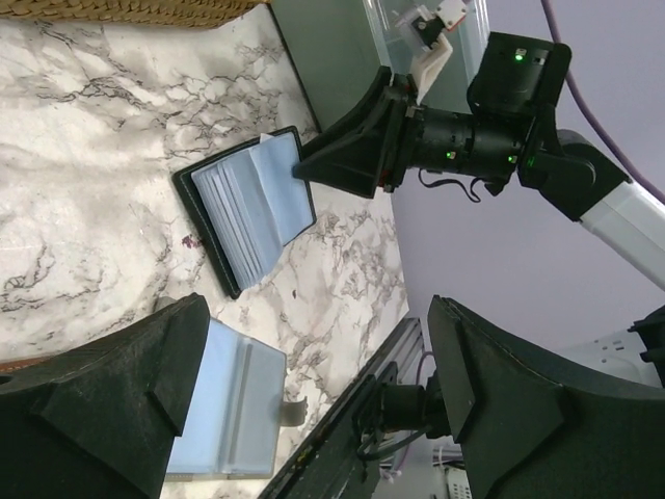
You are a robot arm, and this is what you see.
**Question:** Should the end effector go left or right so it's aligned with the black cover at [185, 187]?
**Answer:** Left

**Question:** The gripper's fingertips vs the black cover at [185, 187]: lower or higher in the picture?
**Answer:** Lower

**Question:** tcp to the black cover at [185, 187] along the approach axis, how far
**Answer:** 5.3 in

